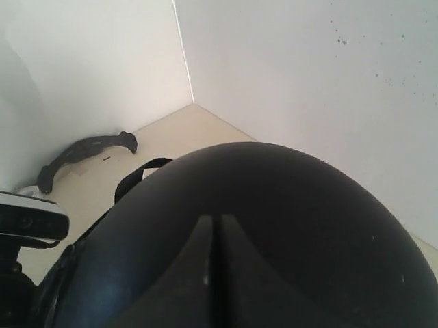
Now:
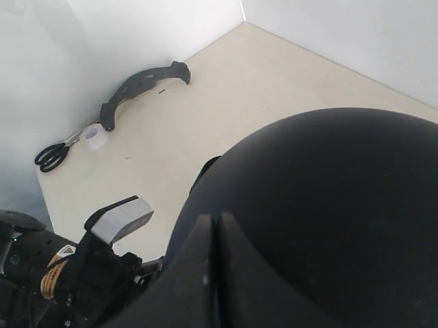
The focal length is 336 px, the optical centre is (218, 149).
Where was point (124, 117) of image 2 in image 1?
[63, 181]
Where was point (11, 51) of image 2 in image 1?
out of view
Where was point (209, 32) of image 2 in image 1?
[158, 108]
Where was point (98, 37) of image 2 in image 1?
[49, 103]
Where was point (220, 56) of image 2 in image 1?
[166, 131]
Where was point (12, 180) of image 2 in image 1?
out of view
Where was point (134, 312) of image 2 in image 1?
on the gripper
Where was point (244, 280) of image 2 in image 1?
on the gripper
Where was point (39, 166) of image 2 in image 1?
out of view
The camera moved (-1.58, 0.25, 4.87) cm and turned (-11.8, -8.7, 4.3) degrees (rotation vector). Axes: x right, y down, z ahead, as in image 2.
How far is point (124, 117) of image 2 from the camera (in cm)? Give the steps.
Match in image 1: (63, 181)
Lens distortion: small
Corrected for the turn = (63, 181) rotated by (11.8, 8.7, -4.3) degrees = (122, 121)
Shift in y = 121 − 117 = 4 px, too small to triangulate
Depth ≈ 80.1 cm
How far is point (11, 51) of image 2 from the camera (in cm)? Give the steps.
Match in image 1: out of view, so can't triangulate
Depth ≈ 65.2 cm
